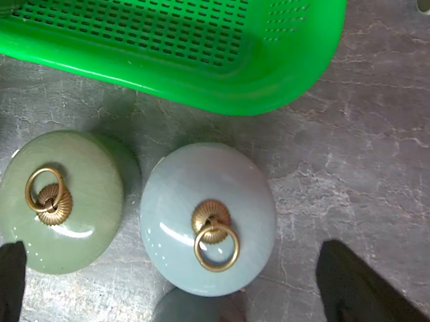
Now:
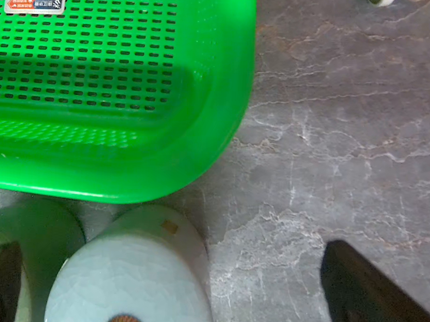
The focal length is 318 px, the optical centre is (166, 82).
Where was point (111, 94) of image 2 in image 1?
[186, 46]
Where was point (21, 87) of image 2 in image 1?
[106, 27]
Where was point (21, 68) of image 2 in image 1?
[109, 12]
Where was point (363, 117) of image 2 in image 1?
[398, 105]
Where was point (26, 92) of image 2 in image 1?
[111, 32]
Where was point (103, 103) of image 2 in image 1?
[178, 53]
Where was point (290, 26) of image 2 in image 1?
[346, 19]
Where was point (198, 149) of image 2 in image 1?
[285, 87]
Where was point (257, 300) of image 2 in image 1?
[286, 239]
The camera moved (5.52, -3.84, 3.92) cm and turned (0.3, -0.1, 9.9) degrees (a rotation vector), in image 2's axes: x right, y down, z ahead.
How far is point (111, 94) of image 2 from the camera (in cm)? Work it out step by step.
Match in image 1: (186, 46)
Lens distortion: small
With the camera's turn undone = (186, 46) rotated by (-0.3, 0.1, -9.9) degrees = (180, 45)
Shift in x = 180 - 111 = 69 px
Pixels from centre = 180 - 166 = 14 px
Depth = (focal length · move right - pixels from centre · move ahead) / shift = (318 · 5.52 - 14 · 3.92) / 69 = (1755.36 - 54.88) / 69 = 1700.48 / 69 = 24.6 cm
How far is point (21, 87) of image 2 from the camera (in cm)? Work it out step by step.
Match in image 1: (106, 27)
Lens distortion: small
With the camera's turn undone = (106, 27) rotated by (-0.3, 0.1, -9.9) degrees = (98, 40)
Shift in x = 98 - 21 = 77 px
Pixels from centre = 98 - 166 = -68 px
Depth = (focal length · move right - pixels from centre · move ahead) / shift = (318 · 5.52 - (-68) · 3.92) / 77 = (1755.36 - (-266.56)) / 77 = 2021.92 / 77 = 26.3 cm
